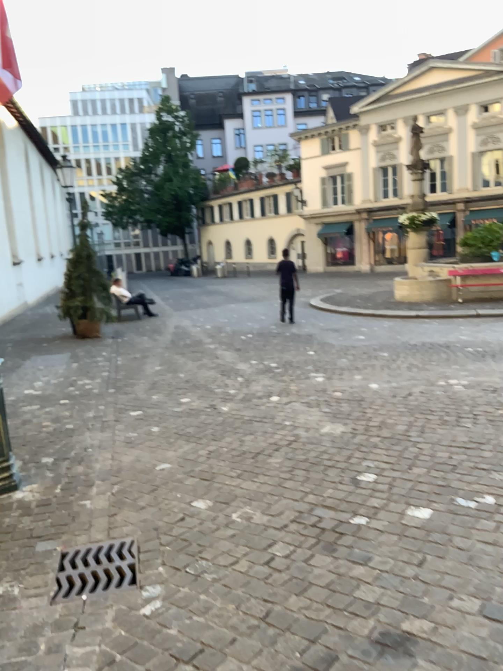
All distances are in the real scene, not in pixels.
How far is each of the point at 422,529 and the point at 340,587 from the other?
652 millimetres

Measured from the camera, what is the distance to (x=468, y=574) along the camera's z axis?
7.71 feet

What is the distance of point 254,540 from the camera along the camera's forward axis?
2.77 m

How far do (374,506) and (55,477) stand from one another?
2178 mm

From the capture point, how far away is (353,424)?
15.0 ft

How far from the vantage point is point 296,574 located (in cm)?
244

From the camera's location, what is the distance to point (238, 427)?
4.74m

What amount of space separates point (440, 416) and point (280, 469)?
1629 millimetres

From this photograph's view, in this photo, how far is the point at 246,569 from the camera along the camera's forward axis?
2.50 meters

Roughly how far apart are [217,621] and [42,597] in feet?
2.65

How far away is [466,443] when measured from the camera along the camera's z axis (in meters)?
3.96

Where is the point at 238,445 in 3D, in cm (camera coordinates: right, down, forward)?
(-9, 89, 427)

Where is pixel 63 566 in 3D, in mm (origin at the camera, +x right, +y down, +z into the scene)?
(-885, 1123, 2652)

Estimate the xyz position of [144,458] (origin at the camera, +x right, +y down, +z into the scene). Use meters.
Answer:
(-0.78, 0.96, 4.14)

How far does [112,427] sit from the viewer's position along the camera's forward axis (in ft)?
16.4

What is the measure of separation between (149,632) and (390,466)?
2019 millimetres

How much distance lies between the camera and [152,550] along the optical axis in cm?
274
